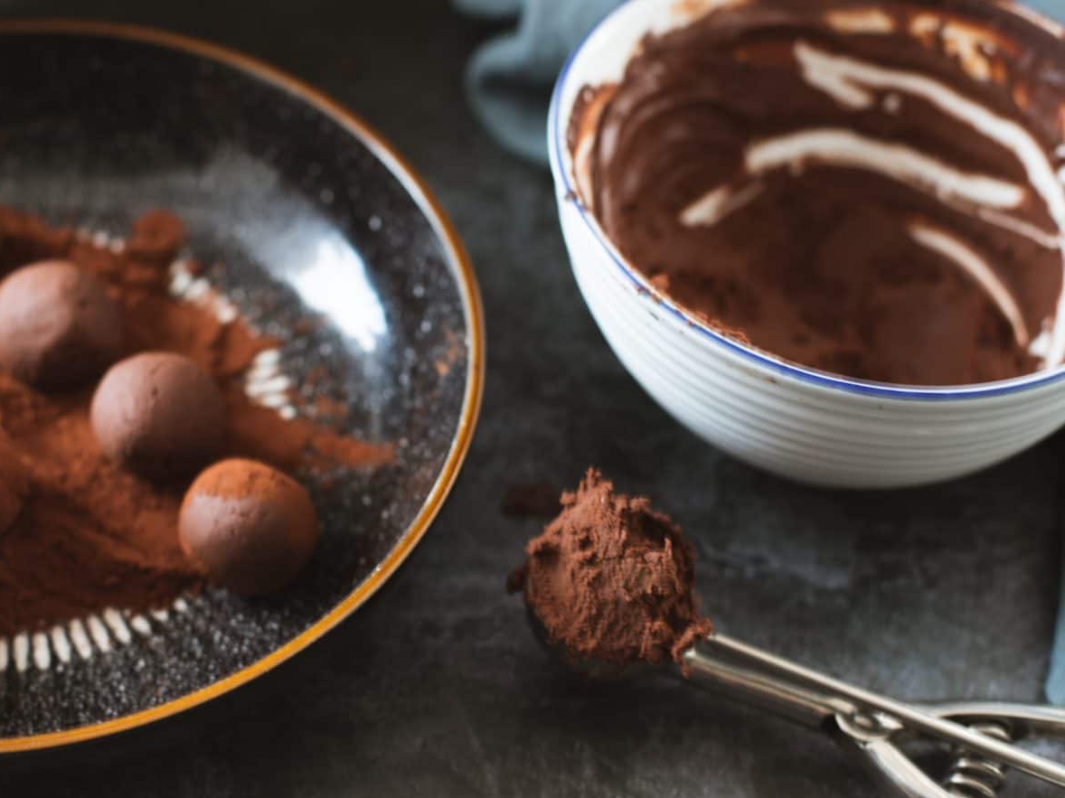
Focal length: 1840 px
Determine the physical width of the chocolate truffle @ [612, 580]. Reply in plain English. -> 3.7 cm, roughly.
